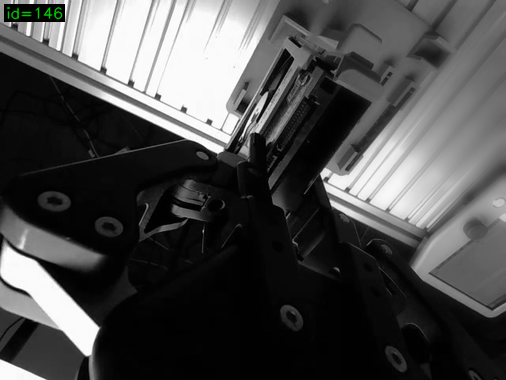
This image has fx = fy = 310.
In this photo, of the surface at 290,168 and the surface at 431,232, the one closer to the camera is the surface at 290,168.
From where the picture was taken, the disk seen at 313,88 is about 12.0 centimeters away.
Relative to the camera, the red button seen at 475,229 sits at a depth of 45.7 centimeters.
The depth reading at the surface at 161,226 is 10.3 centimeters.
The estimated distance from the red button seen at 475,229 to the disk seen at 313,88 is 46.6 centimeters.
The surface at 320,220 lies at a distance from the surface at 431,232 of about 49.6 centimeters.
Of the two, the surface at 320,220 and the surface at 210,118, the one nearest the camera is the surface at 320,220.
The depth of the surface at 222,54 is 40.8 centimeters.
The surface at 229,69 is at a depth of 41.7 centimeters.
